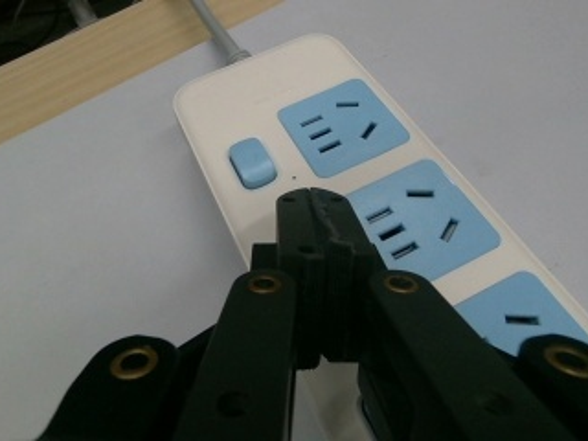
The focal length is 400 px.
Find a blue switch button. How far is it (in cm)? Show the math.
Pixel: (250, 158)
Edge pixels: (235, 171), (267, 155)
Span in the image = √((267 - 235)² + (171 - 155)²) = 36 px
Physical span ≈ 1.1 cm
Depth = focal length · physical span / span in the image = 400 · 1.1 / 36 = 12.2 cm
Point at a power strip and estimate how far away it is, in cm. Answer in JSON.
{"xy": [293, 122], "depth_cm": 13.8}
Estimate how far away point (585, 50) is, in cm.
18.2
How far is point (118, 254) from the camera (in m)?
0.154
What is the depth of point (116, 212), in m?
0.165
